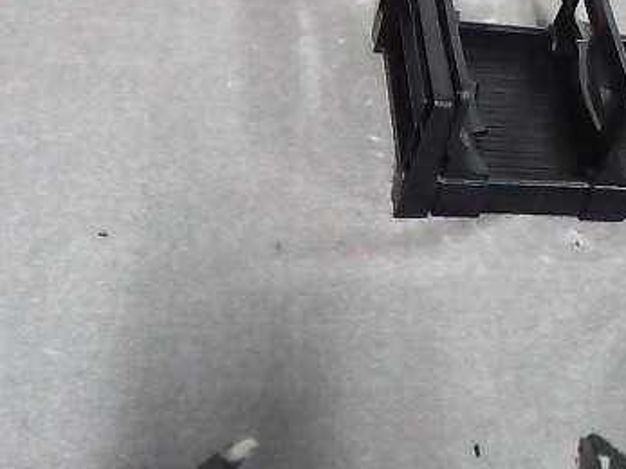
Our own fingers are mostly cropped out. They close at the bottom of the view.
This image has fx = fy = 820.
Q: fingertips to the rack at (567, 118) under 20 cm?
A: nope
